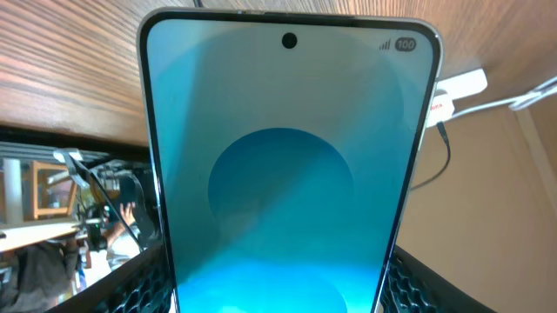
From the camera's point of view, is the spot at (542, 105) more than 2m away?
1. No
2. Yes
1
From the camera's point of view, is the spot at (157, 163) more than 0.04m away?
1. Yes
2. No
1
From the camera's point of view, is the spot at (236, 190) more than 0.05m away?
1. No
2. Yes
2
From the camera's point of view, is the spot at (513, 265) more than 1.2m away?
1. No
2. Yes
1
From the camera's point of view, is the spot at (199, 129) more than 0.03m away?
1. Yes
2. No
1
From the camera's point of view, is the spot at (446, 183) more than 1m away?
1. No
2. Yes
1
